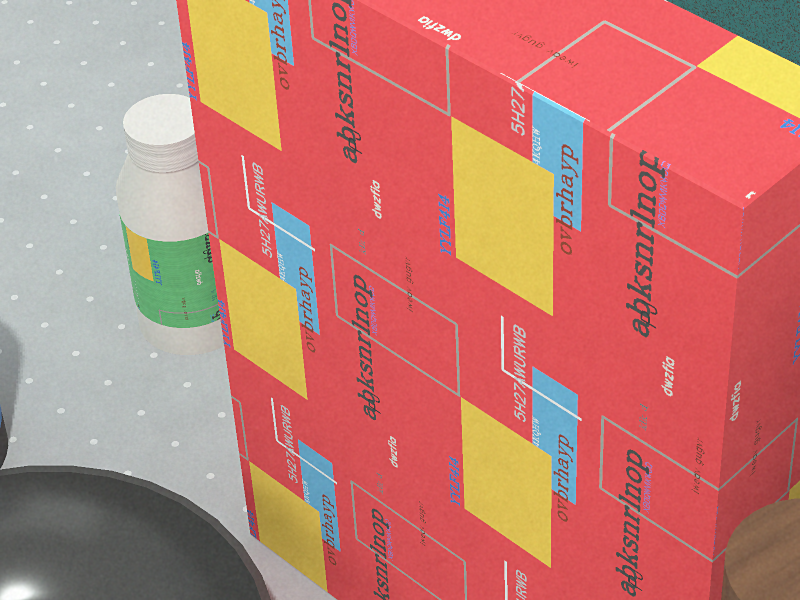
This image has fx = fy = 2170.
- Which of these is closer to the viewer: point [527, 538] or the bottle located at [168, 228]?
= point [527, 538]
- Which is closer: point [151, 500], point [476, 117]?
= point [476, 117]
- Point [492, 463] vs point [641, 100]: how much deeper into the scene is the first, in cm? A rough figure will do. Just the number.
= 11
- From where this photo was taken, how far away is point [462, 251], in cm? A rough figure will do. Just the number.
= 58
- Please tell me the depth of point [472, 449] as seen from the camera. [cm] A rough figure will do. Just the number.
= 64
